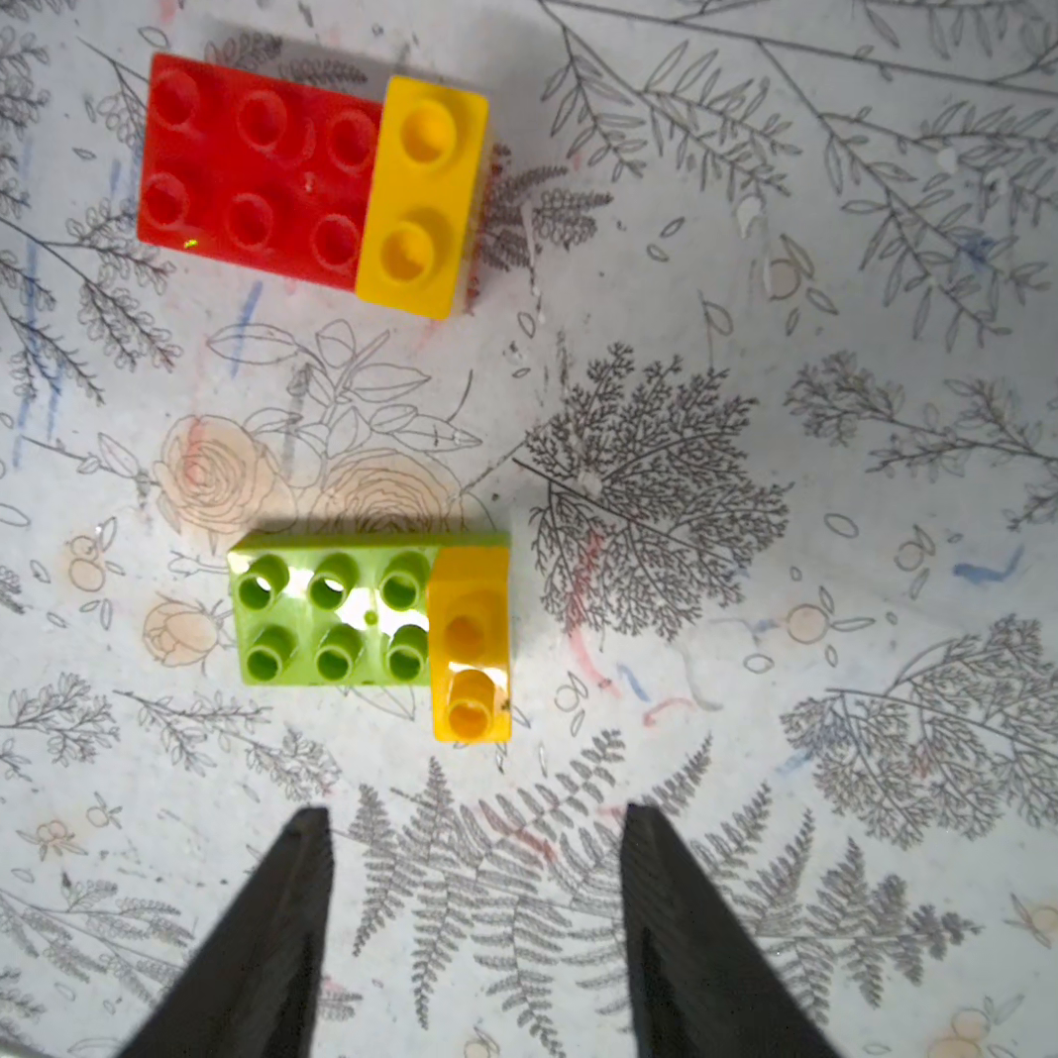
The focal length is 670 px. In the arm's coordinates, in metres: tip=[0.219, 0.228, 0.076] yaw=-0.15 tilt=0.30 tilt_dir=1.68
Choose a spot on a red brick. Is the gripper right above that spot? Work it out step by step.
Red brick: pixel (256, 167)
Going straight down, the gripper lands at: (493, 711)
Gap right in the image: about -0.046 m
Gap up in the image: about 0.094 m
Image right, in the arm's axes = (cos(yaw), sin(yaw)) = (cos(-0.15), sin(-0.15)) = (0.989, -0.149)
Image up, in the arm's axes = (-sin(yaw), cos(yaw)) = (0.149, 0.989)
Move = gap right * image right + gap up * image up = -0.046 * (0.989, -0.149) + 0.094 * (0.149, 0.989) = (-0.031, 0.100) m
New position = tip + move = (0.219, 0.228) + (-0.031, 0.100) = (0.188, 0.328) m
Length of the move = sqrt((-0.031)^2 + 0.100^2) = 0.105 m
Lined up (within 0.02 m)? 0.105 >= 0.02, so no
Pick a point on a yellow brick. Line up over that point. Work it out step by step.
Yellow brick: pixel (470, 650)
Going straight down, the gripper lands at: (493, 711)
Gap right in the image: about -0.005 m
Gap up in the image: about 0.011 m
Image right, in the arm's axes = (cos(yaw), sin(yaw)) = (cos(-0.15), sin(-0.15)) = (0.989, -0.149)
Image up, in the arm's axes = (-sin(yaw), cos(yaw)) = (0.149, 0.989)
Move = gap right * image right + gap up * image up = -0.005 * (0.989, -0.149) + 0.011 * (0.149, 0.989) = (-0.003, 0.012) m
New position = tip + move = (0.219, 0.228) + (-0.003, 0.012) = (0.216, 0.240) m
Length of the move = sqrt((-0.003)^2 + 0.012^2) = 0.012 m
Lined up before the move (within 0.02 m)? 0.012 < 0.02, so yes
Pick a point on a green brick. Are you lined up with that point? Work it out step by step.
Green brick: pixel (332, 621)
Going straight down, the gripper lands at: (493, 711)
Gap right in the image: about -0.038 m
Gap up in the image: about 0.007 m
Image right, in the arm's axes = (cos(yaw), sin(yaw)) = (cos(-0.15), sin(-0.15)) = (0.989, -0.149)
Image up, in the arm's axes = (-sin(yaw), cos(yaw)) = (0.149, 0.989)
Move = gap right * image right + gap up * image up = -0.038 * (0.989, -0.149) + 0.007 * (0.149, 0.989) = (-0.037, 0.013) m
New position = tip + move = (0.219, 0.228) + (-0.037, 0.013) = (0.182, 0.241) m
Length of the move = sqrt((-0.037)^2 + 0.013^2) = 0.039 m
Lined up (within 0.02 m)? 0.039 >= 0.02, so no
